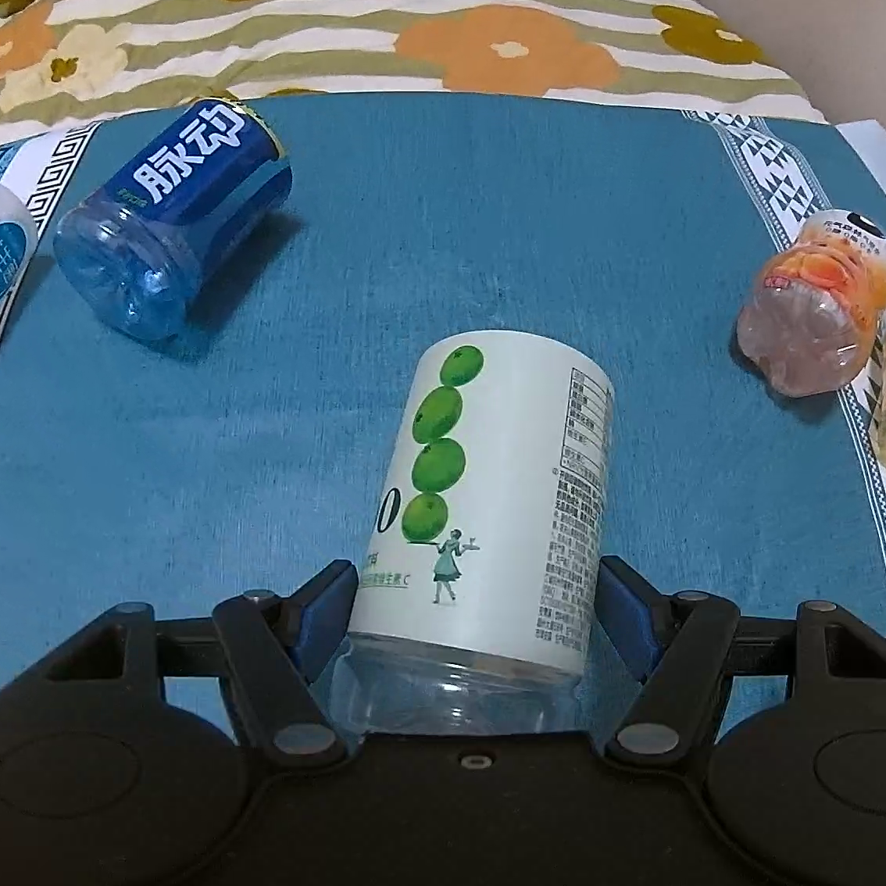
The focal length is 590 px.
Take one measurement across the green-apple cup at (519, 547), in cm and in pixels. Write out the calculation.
Real span: about 5.5 cm
Edge pixels: (375, 519), (599, 563)
Span in pixels = sqrt((599 - 375)^2 + (563 - 519)^2) = 228 px
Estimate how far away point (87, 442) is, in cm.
18.9
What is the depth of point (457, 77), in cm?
60.4
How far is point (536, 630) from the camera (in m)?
0.118
